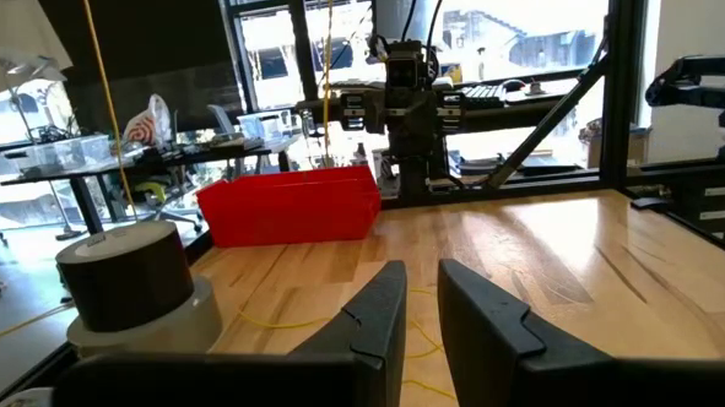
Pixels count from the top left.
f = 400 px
Query: What's the range from the camera to the point at (71, 27)?
[a] 0.56 m
[b] 1.03 m
[c] 1.87 m
[d] 3.40 m
Result: d
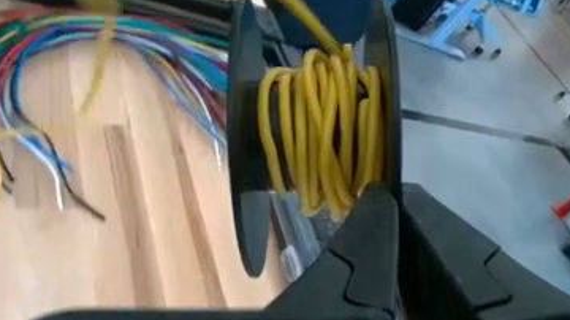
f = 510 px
Query: What's the range from the camera to the point at (43, 60)?
[a] 0.44 m
[b] 0.62 m
Result: a
